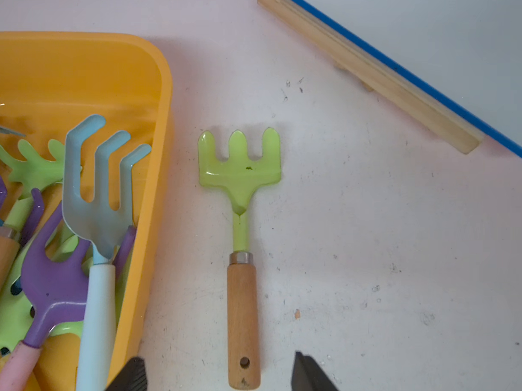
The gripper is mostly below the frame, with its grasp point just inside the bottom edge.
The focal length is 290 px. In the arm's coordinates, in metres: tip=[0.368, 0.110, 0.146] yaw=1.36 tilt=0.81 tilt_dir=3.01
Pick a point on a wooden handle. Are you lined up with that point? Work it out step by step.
Wooden handle: at (243, 328)
Spot straight below the gripper: (239, 345)
Offset right in the picture ≈ 0.003 m
Offset up in the picture ≈ 0.011 m
Picture right, in the arm's axes = (cos(yaw), sin(yaw)) = (cos(1.36), sin(1.36)) = (0.209, 0.978)
Picture up, in the arm's axes = (-sin(yaw), cos(yaw)) = (-0.978, 0.209)
Move = offset right · picture right + offset up · picture up = 0.003 · (0.209, 0.978) + 0.011 · (-0.978, 0.209) = (-0.010, 0.005) m
New position = tip + move = (0.368, 0.110) + (-0.010, 0.005) = (0.358, 0.115) m
Length of the move = √((-0.010)² + 0.005²) = 0.011 m
Lined up (within 0.02 m)? 0.011 < 0.02, so yes
